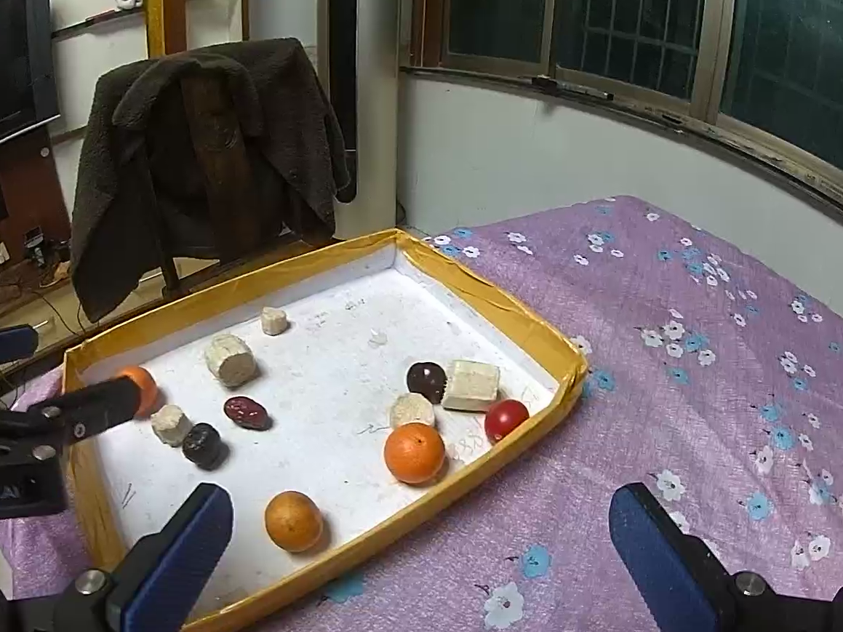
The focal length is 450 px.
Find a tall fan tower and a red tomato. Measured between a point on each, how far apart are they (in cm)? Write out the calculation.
Tall fan tower: at (360, 56), depth ~ 148.8 cm
Red tomato: at (507, 419), depth ~ 26.8 cm
Difference across the image ~ 128.9 cm
Depth difference = 148.8 - 26.8 = 122.0 cm
Straight-line distance = sqrt(difference across the image**2 + depth difference**2) = sqrt(128.9**2 + 122.0**2) = 177.5 cm
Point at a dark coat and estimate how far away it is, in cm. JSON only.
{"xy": [206, 120], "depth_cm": 78.0}
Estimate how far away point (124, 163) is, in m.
0.675
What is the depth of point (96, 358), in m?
0.274
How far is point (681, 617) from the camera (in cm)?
6.7
